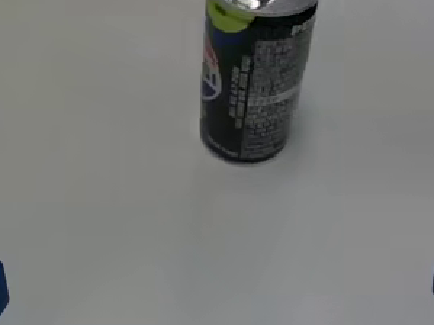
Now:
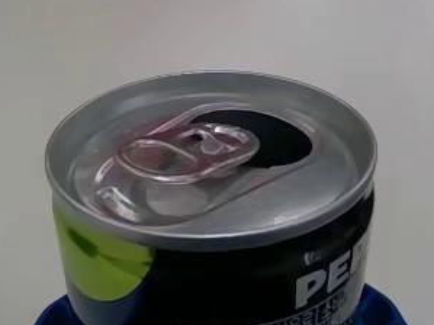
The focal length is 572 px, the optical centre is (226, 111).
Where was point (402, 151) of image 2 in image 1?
[355, 4]
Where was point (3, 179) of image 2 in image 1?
[108, 23]
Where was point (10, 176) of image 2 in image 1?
[112, 21]
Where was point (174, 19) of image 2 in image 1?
out of view
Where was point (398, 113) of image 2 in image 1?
out of view
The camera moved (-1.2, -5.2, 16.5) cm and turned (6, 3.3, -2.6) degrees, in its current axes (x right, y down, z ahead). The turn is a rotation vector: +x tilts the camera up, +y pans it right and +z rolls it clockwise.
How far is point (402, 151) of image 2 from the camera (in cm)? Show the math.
Match in image 1: (355, 4)
Lens distortion: small
Without the rotation = (355, 4) rotated by (-6, -3.3, 2.6) degrees = (323, 71)
Parallax in y = 71 − 151 = -80 px
Pixels from centre = 71 − 111 = -40 px
Depth = (focal length × move down − pixels from centre × move ahead) ÷ parallax = (572 × (-5.2) − (-40) × 16.5) ÷ (-80) = (-2974.4 − (-660)) ÷ (-80) = -2314.4 ÷ (-80) = 28.9 cm
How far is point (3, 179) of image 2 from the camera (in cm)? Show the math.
Match in image 1: (108, 23)
Lens distortion: small
Without the rotation = (108, 23) rotated by (-6, -3.3, 2.6) degrees = (77, 77)
Parallax in y = 77 − 179 = -102 px
Pixels from centre = 77 − 111 = -34 px
Depth = (focal length × move down − pixels from centre × move ahead) ÷ parallax = (572 × (-5.2) − (-34) × 16.5) ÷ (-102) = (-2974.4 − (-561)) ÷ (-102) = -2413.4 ÷ (-102) = 23.7 cm
